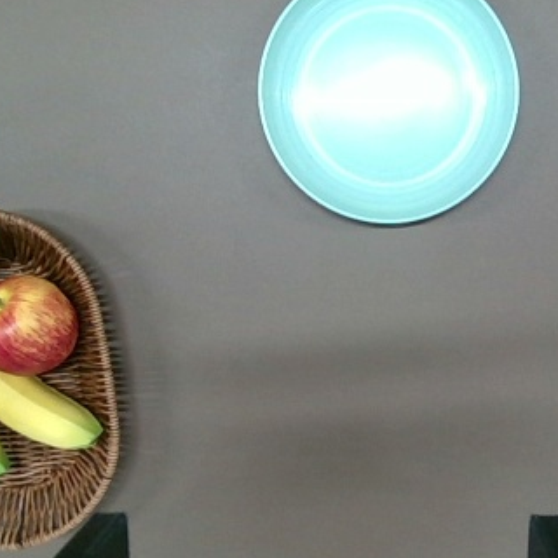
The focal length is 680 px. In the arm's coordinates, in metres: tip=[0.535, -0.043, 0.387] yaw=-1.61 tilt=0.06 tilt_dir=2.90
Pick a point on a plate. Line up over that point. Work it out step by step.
Plate: pixel (389, 74)
Spot straight below the gripper: (366, 282)
Gap right in the picture ≈ 0.021 m
Gap up in the picture ≈ 0.164 m
Picture right, in the arm's axes = (cos(yaw), sin(yaw)) = (cos(-1.61), sin(-1.61)) = (-0.039, -0.999)
Picture up, in the arm's axes = (-sin(yaw), cos(yaw)) = (0.999, -0.039)
Move = gap right * picture right + gap up * picture up = 0.021 * (-0.039, -0.999) + 0.164 * (0.999, -0.039) = (0.163, -0.027) m
New position = tip + move = (0.535, -0.043) + (0.163, -0.027) = (0.698, -0.070) m
Length of the move = sqrt(0.163^2 + (-0.027)^2) = 0.165 m
Lined up before moving (within 0.02 m)? 0.165 >= 0.02, so no
